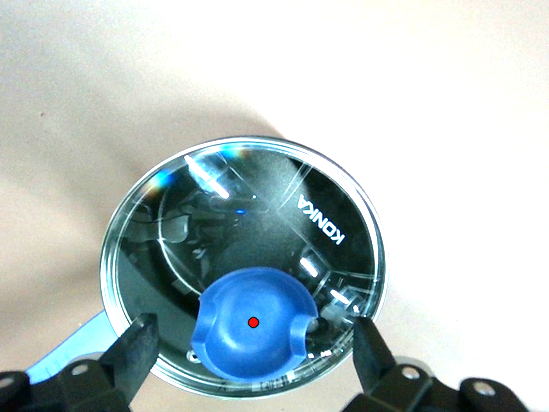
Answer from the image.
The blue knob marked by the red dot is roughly 5.1 centimetres across.
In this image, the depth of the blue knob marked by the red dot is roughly 15.7 centimetres.
